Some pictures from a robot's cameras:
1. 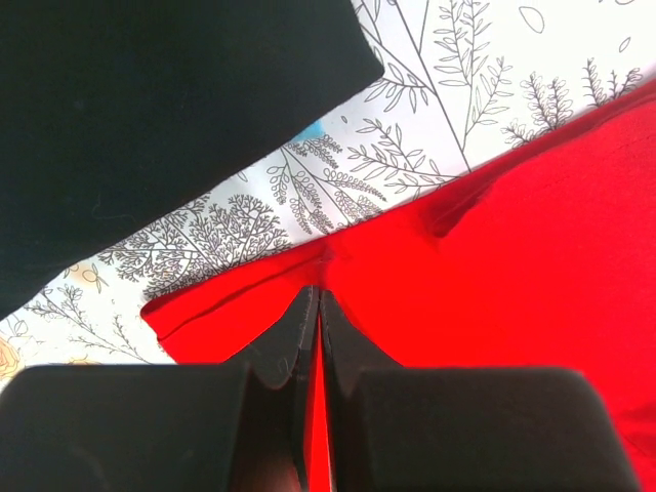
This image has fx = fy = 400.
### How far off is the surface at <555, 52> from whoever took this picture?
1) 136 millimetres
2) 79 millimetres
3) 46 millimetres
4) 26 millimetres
1

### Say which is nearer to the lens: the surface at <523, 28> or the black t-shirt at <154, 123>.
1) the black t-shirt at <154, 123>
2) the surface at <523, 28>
1

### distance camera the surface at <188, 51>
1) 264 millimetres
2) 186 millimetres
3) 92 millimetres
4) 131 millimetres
3

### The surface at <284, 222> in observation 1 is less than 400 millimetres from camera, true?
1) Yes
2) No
1

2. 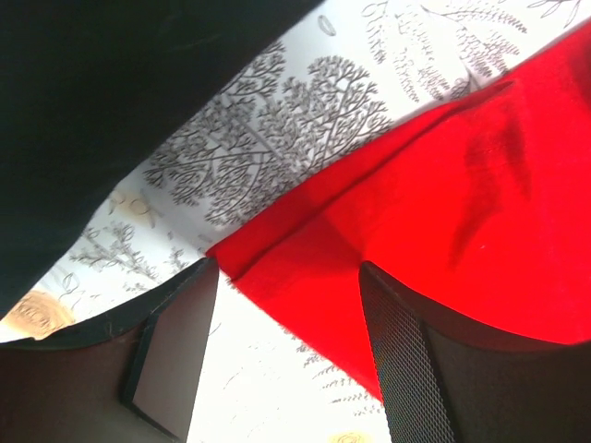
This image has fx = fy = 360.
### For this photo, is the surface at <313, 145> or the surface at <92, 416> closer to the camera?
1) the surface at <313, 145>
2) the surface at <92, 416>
2

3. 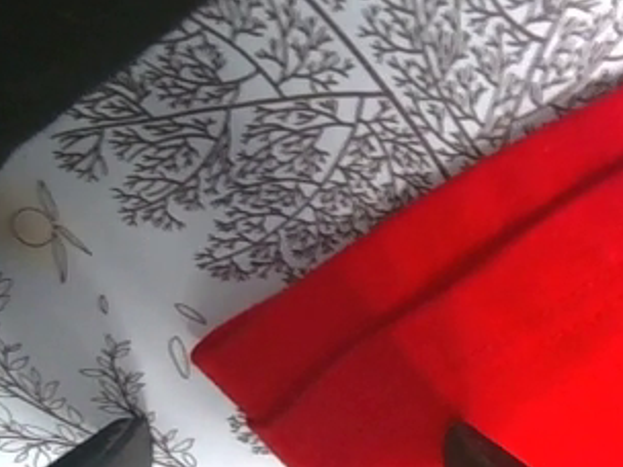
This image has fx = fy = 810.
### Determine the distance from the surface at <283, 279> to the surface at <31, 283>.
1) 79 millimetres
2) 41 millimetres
2

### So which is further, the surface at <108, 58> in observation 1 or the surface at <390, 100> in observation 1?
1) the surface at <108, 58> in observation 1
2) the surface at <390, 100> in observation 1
2

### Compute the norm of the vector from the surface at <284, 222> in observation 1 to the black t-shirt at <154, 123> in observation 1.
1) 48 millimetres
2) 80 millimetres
2

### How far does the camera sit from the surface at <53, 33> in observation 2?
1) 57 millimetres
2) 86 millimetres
1

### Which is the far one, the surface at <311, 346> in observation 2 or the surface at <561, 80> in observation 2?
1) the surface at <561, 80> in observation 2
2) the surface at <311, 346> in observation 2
2

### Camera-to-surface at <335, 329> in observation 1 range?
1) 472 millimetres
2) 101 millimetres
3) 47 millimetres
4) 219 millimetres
2

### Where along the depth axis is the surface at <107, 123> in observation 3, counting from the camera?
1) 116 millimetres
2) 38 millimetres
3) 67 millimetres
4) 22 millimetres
1

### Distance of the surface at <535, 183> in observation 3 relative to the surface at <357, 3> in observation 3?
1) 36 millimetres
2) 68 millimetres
1

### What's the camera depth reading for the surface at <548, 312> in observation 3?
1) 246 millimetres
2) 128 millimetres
2

